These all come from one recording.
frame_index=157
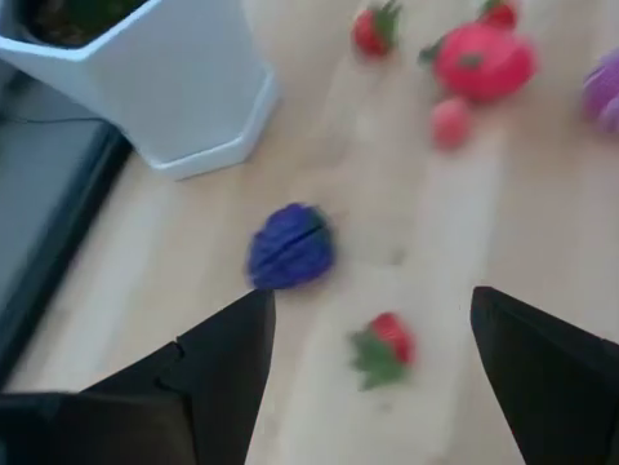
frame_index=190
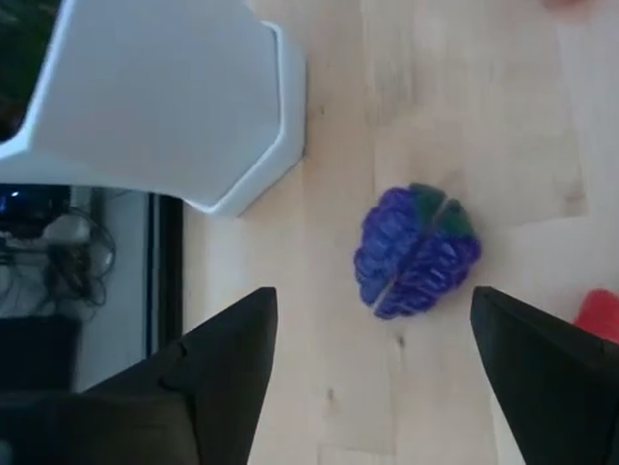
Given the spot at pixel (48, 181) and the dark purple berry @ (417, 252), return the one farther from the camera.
The spot at pixel (48, 181)
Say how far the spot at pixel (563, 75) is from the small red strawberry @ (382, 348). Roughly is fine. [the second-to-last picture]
Roughly 0.23 meters
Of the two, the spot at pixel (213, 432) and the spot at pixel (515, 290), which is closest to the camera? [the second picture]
The spot at pixel (213, 432)
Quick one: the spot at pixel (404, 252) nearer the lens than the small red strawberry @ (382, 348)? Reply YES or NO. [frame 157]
NO
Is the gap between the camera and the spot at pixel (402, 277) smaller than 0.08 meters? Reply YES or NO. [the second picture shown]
NO
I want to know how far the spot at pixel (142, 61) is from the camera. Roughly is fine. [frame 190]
Roughly 0.17 meters
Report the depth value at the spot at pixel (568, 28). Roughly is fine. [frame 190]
Roughly 0.17 meters
